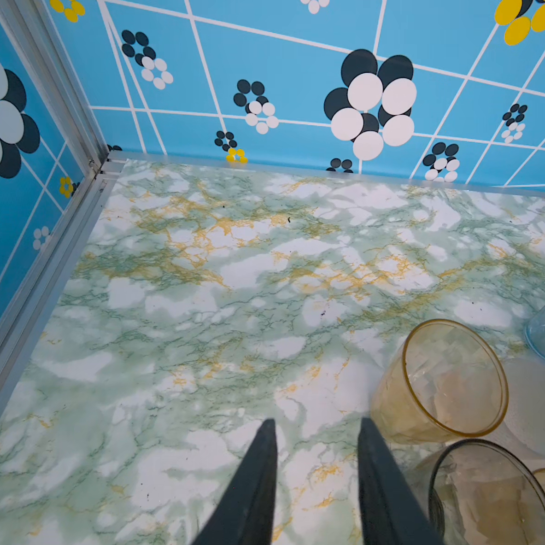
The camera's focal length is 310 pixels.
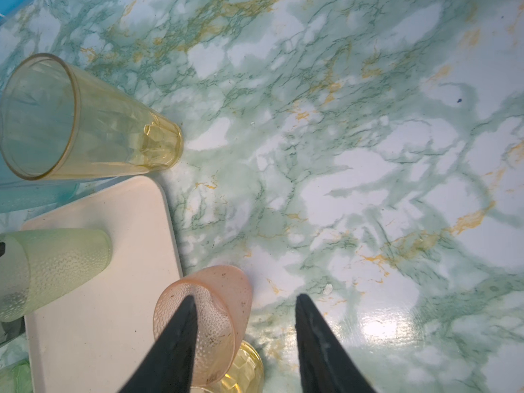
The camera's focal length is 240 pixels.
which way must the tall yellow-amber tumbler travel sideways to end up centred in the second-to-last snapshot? left
